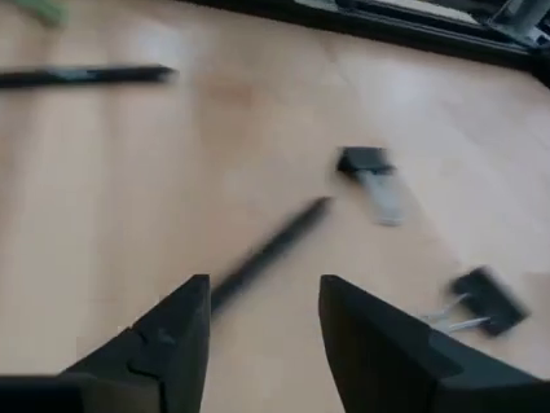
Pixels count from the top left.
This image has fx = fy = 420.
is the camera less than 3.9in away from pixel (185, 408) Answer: Yes
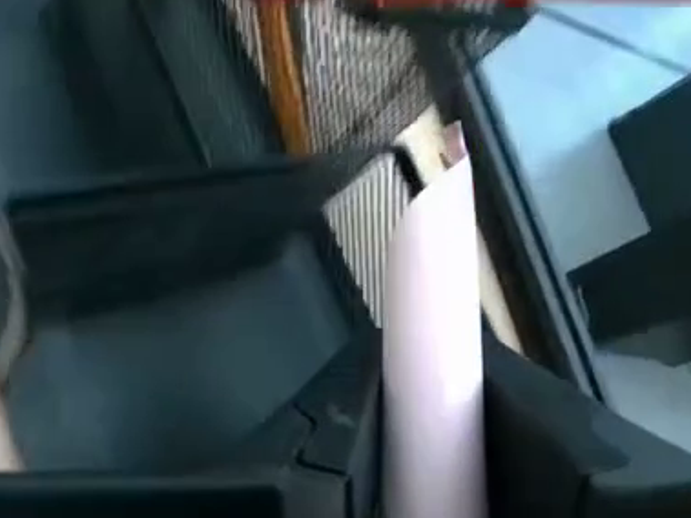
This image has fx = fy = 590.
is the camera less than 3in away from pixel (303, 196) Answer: No
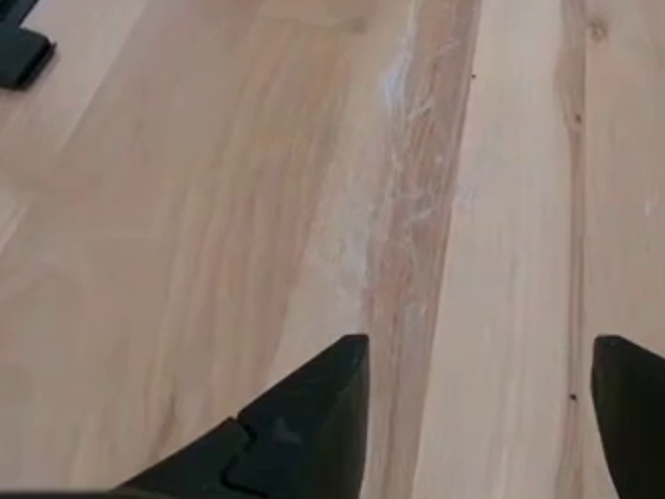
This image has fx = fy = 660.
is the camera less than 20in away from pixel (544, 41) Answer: Yes
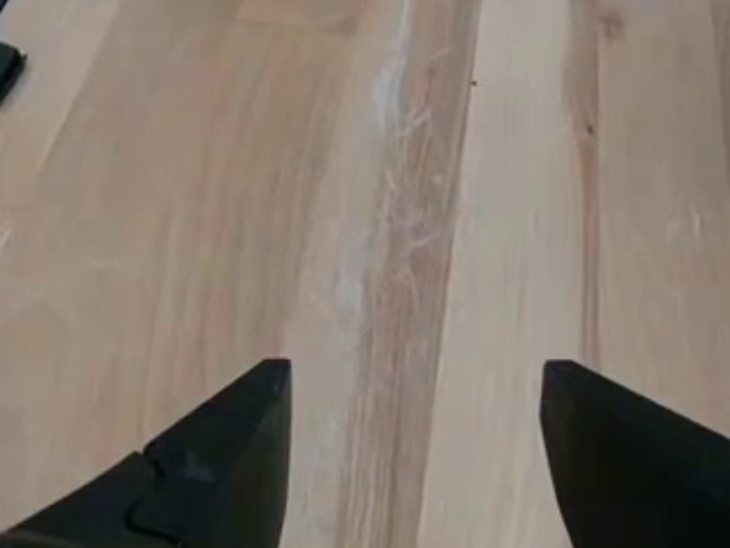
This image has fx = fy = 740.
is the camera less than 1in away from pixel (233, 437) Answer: No
